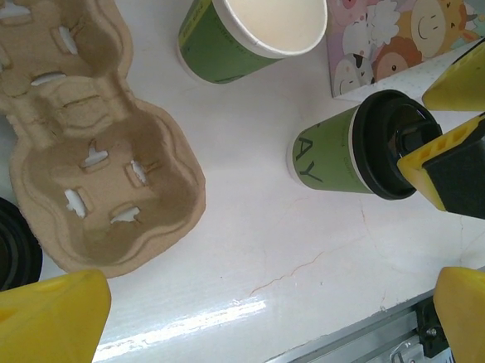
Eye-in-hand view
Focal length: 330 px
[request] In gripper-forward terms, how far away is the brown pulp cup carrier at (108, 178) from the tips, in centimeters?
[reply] 14.1 cm
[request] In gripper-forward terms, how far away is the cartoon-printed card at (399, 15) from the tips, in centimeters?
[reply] 27.0 cm
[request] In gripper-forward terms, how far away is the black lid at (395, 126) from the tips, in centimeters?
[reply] 16.5 cm
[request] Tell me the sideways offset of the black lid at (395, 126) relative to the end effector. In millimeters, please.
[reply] 95 mm right
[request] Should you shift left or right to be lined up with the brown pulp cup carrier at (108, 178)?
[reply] Left
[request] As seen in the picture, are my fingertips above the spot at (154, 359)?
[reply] Yes
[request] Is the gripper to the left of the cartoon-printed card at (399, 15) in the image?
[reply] Yes
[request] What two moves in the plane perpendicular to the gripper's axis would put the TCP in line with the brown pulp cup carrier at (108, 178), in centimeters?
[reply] 11.9 cm left, 4.2 cm down
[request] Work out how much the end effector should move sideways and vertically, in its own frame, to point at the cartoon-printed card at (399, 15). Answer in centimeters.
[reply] 12.3 cm right, 6.6 cm up
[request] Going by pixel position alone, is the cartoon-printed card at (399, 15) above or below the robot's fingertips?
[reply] Above
